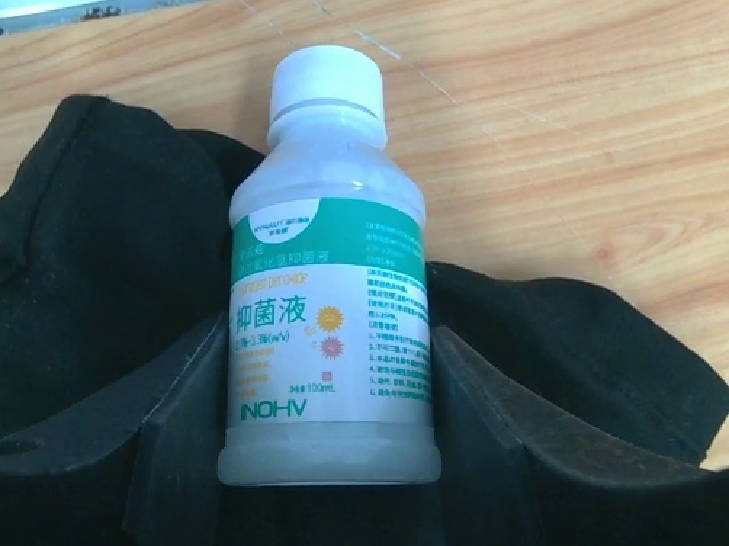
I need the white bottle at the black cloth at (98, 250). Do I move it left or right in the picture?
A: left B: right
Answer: A
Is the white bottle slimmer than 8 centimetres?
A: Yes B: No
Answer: A
